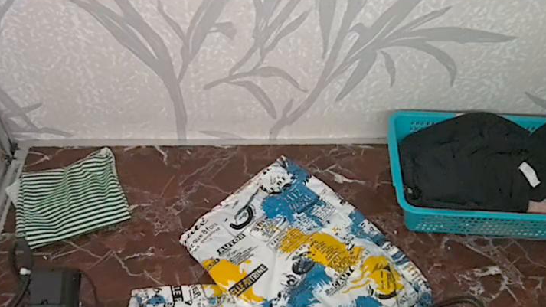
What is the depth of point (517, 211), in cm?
103.0
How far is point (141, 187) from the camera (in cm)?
116.3
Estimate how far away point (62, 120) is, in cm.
123.3
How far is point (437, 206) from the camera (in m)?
0.998
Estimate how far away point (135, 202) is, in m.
1.145
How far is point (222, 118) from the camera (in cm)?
123.3
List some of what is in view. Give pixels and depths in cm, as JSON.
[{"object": "teal plastic laundry basket", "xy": [540, 220], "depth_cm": 102.7}, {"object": "black garment", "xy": [456, 161], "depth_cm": 107.9}]
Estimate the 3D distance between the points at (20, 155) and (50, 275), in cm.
65.0
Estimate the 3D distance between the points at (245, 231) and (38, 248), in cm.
38.9
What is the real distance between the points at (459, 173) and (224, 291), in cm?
49.2
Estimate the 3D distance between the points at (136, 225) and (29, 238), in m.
0.197
